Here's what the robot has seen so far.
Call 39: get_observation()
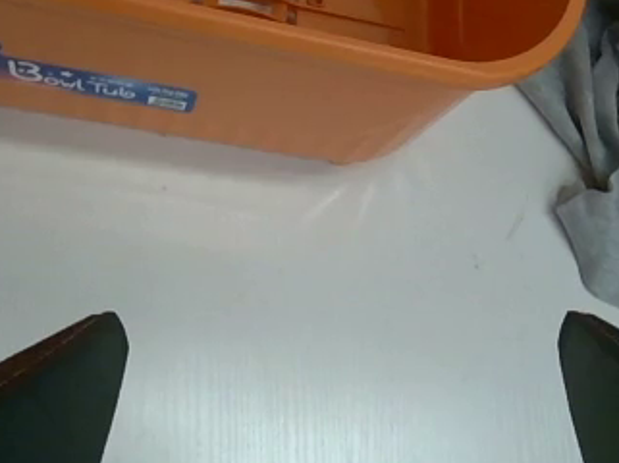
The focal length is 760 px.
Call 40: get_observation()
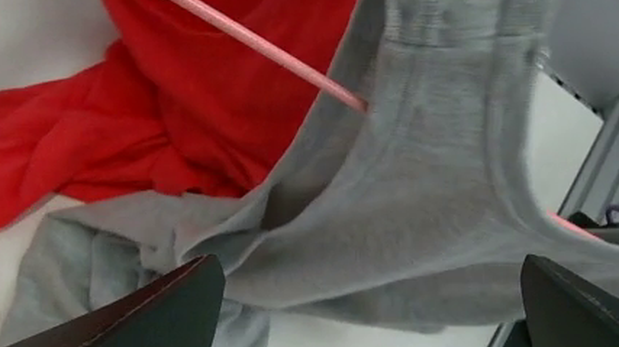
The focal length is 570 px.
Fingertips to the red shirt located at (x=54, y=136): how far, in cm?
41.9 centimeters
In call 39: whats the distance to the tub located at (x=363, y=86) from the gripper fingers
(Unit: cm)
20.5 centimeters
